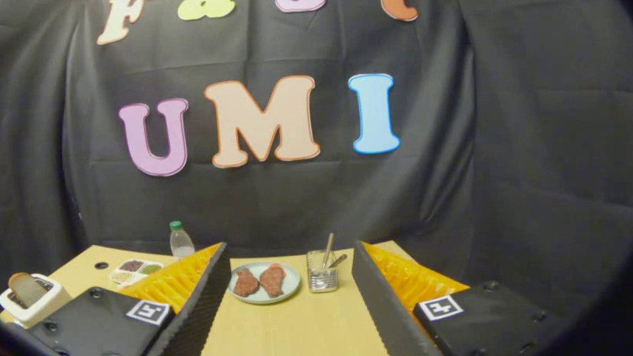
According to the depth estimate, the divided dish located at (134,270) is 0.603 m from the camera.
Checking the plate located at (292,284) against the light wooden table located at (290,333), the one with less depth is the light wooden table.
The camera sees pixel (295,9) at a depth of 0.771 m.
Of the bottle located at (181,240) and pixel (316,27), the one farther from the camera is pixel (316,27).
